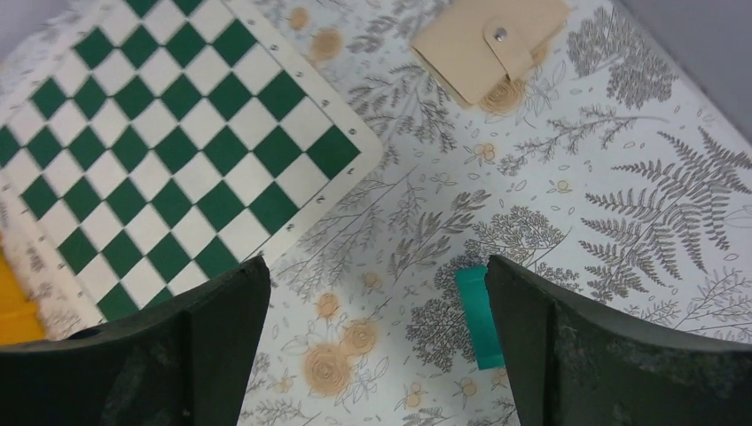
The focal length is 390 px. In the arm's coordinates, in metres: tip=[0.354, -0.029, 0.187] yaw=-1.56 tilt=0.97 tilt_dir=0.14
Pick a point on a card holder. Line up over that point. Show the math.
Card holder: at (473, 48)
Spot straight below the gripper: (420, 257)
Offset right in the picture ≈ 0.047 m
Offset up in the picture ≈ 0.168 m
Picture right, in the arm's axes = (cos(yaw), sin(yaw)) = (cos(-1.56), sin(-1.56)) = (0.011, -1.000)
Picture up, in the arm's axes = (-sin(yaw), cos(yaw)) = (1.000, 0.011)
Move = offset right × picture right + offset up × picture up = 0.047 × (0.011, -1.000) + 0.168 × (1.000, 0.011) = (0.169, -0.045) m
New position = tip + move = (0.354, -0.029) + (0.169, -0.045) = (0.523, -0.074) m
Distance to move = √(0.169² + (-0.045)²) = 0.175 m
Lined up before the move (within 0.02 m)? 0.175 ≥ 0.02, so no
